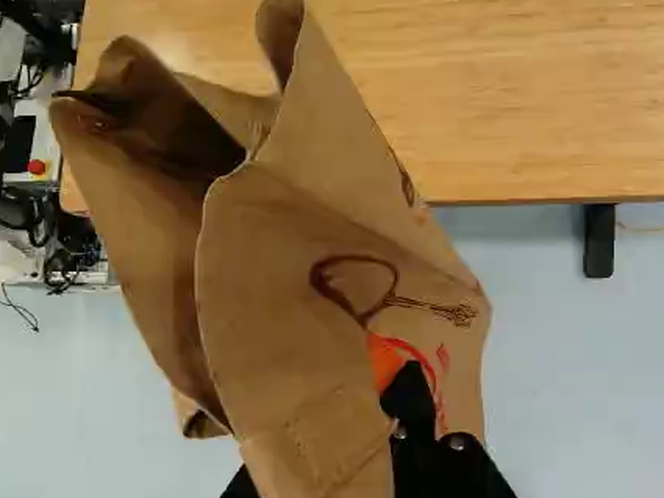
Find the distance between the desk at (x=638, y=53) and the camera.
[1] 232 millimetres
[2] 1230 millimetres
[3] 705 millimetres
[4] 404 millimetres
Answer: 4
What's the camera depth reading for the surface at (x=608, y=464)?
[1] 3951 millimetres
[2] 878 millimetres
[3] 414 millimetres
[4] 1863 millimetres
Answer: 2
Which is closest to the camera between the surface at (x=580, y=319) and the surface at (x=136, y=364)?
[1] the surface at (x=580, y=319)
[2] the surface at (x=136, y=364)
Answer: 1
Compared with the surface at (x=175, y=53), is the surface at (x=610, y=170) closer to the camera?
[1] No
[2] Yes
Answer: 2
